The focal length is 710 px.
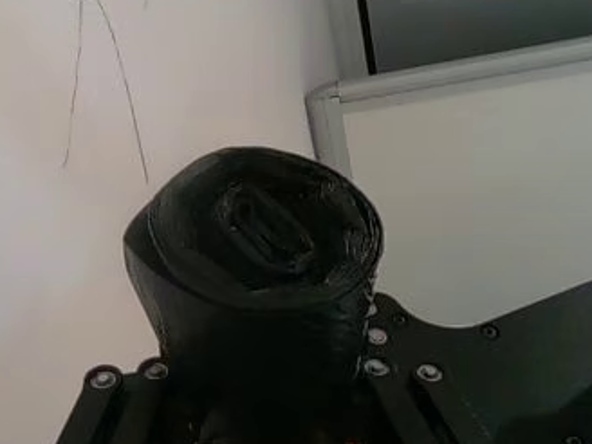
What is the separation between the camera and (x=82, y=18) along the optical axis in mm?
335

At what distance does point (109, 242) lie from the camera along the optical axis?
1.139ft

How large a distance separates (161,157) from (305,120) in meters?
0.472

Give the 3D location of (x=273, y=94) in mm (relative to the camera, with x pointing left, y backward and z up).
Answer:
(24, -716, 128)

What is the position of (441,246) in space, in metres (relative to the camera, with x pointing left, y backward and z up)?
(-0.181, -0.910, -0.031)

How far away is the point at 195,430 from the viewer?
0.499 feet

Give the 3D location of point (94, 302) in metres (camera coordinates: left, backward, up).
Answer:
(0.095, -0.329, -0.038)

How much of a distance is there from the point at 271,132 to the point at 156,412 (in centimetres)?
55.9

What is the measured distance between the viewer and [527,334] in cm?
19.9

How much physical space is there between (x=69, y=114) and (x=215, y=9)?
0.264m

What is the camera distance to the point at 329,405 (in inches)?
5.92

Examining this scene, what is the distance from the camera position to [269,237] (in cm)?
13.9

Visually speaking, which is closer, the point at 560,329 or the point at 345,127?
the point at 560,329

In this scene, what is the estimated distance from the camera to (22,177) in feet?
0.912

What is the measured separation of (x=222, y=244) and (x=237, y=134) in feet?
1.478

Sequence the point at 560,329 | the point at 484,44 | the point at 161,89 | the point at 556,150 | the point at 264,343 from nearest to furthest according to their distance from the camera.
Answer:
the point at 264,343
the point at 560,329
the point at 161,89
the point at 556,150
the point at 484,44

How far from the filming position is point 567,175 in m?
0.860

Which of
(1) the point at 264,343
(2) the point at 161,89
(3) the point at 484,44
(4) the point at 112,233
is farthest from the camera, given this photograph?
(3) the point at 484,44

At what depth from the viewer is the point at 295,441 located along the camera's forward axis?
15.1 cm

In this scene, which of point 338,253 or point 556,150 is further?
point 556,150

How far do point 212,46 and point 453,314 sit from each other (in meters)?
0.547

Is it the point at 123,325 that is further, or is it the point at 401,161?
the point at 401,161

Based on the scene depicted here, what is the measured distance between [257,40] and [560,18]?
0.707m
